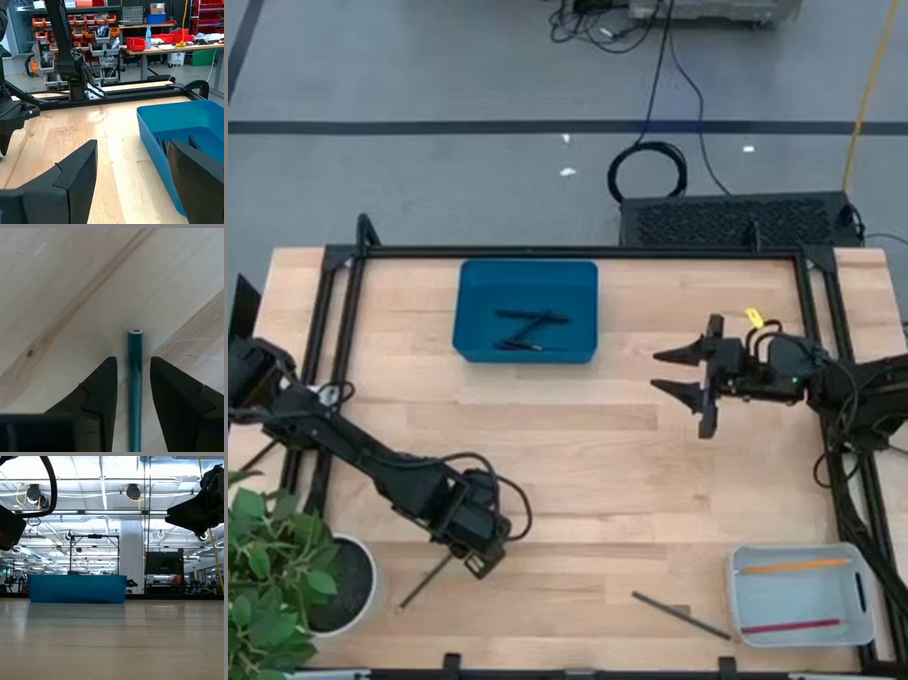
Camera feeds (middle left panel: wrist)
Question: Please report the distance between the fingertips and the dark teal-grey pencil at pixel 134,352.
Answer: 1.0cm

